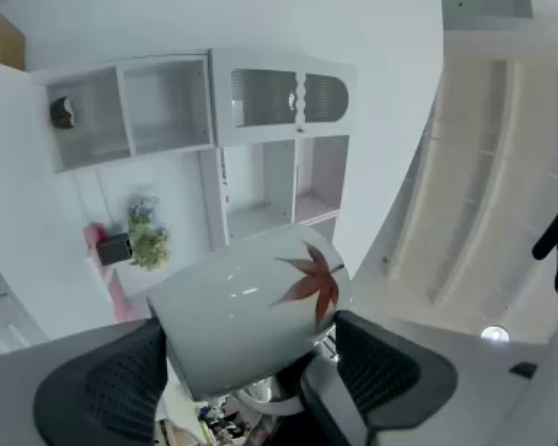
the point at [369, 64] depth - 1.16 metres
the point at [301, 144] depth (from camera) - 1.16 metres
measured depth of the point at [443, 225] - 4.48 metres
farther-by the point at [427, 50] vs the point at [69, 311] - 1.04 metres
distance camera to the point at [147, 115] - 0.69 metres
camera range to the point at [252, 47] - 0.78 metres
